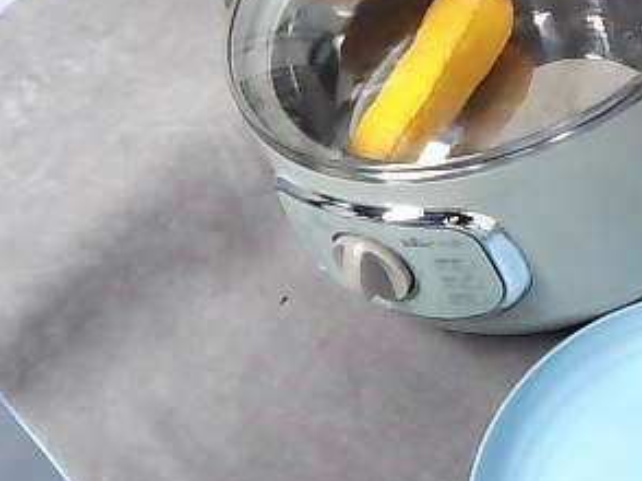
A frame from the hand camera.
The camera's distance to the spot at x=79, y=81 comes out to 765 millimeters.
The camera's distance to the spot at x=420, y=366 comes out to 486 millimeters.
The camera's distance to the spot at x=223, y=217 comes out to 608 millimeters.
